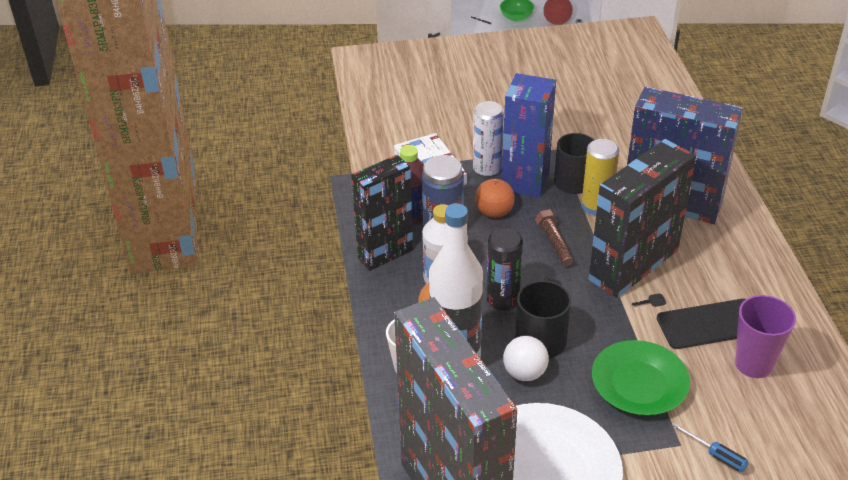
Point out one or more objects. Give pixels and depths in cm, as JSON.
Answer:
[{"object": "plate", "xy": [641, 377], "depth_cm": 165.5}, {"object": "box", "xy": [449, 402], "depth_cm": 126.3}]

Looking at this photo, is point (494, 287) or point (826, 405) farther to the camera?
point (494, 287)

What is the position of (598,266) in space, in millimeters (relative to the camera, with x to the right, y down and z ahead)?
(279, 42, 1776)

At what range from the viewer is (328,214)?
328.3 centimetres

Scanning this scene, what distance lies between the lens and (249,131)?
3589 mm

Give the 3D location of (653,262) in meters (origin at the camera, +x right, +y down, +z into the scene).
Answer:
(0.374, 0.037, 1.811)

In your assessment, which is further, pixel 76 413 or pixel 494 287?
pixel 76 413

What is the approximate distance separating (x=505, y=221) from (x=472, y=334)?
362 mm

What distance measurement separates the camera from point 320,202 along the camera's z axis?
10.905 ft

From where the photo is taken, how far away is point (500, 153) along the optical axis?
1.987 m

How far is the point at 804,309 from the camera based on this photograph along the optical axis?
1.758m

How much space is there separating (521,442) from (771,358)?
1.276ft

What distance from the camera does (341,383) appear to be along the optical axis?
9.207 ft

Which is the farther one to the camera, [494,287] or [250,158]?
[250,158]

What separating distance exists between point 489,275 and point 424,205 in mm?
191

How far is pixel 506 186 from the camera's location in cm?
190.1

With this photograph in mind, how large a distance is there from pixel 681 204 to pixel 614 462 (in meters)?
0.463

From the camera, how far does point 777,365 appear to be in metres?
1.673
